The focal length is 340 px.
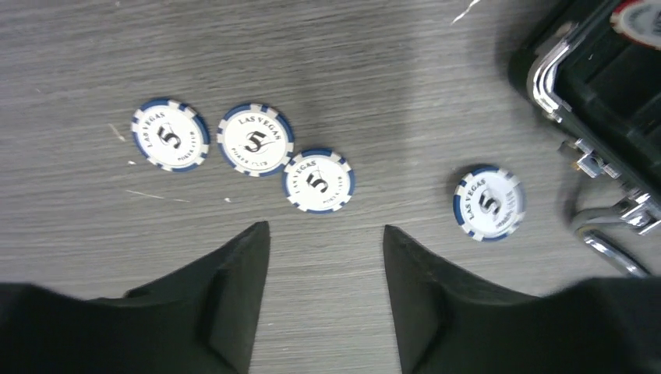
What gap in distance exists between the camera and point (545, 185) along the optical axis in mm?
186

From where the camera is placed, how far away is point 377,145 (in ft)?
0.584

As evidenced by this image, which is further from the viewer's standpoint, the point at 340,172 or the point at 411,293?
the point at 340,172

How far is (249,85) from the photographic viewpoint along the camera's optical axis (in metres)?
0.164

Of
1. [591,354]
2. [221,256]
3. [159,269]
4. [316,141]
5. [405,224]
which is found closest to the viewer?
[591,354]

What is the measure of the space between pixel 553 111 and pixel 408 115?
6.2cm

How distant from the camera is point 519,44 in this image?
15.2cm

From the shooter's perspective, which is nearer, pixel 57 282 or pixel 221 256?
pixel 221 256

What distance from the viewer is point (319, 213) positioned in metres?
0.196

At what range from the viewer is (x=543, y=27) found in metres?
0.136

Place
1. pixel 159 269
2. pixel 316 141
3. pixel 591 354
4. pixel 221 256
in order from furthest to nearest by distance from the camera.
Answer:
pixel 159 269 > pixel 316 141 > pixel 221 256 > pixel 591 354

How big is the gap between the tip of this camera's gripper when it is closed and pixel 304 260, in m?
0.076

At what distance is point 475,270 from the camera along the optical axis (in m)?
0.218

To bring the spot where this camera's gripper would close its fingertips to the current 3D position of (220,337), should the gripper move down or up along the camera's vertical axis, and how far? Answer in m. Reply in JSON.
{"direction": "down", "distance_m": 0.022}

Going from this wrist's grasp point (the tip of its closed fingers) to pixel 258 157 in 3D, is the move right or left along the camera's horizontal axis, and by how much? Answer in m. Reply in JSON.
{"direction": "left", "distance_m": 0.035}

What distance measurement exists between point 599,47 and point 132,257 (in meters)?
0.280

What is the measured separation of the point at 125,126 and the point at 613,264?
11.56 inches

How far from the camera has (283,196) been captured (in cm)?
19.5

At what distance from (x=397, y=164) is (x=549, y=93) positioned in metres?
0.077

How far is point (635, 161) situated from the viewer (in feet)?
0.454

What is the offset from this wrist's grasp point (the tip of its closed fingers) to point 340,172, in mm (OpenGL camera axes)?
(8, 27, -34)

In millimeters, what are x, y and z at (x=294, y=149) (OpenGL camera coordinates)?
(-19, 20, -181)

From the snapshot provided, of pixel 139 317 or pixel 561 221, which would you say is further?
pixel 561 221

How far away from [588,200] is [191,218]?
0.232 meters

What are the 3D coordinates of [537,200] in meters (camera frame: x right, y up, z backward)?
(0.118, -0.007, -0.191)

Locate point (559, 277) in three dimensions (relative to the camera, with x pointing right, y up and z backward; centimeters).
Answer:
(15.0, -5.9, -21.9)
